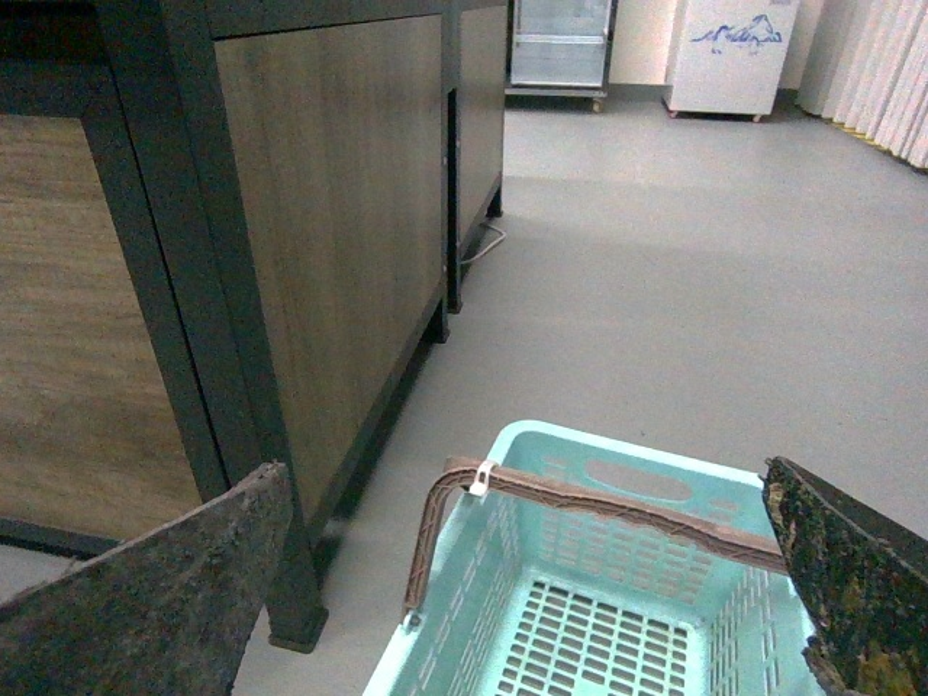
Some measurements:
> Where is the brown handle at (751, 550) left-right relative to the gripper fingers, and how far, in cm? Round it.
right 16 cm
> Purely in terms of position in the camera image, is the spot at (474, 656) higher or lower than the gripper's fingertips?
lower
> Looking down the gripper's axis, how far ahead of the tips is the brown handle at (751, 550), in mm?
about 159 mm
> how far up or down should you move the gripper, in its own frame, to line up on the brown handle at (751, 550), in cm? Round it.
down 20 cm
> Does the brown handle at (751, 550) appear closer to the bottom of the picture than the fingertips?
yes
